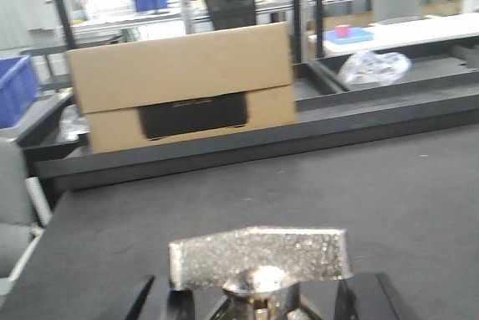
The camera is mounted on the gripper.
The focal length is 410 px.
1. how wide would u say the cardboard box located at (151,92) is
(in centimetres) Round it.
22 centimetres
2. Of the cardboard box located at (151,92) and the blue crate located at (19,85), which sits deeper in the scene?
the blue crate
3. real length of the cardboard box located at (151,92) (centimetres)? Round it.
47 centimetres
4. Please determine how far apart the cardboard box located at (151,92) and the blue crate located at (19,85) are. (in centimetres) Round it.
94 centimetres
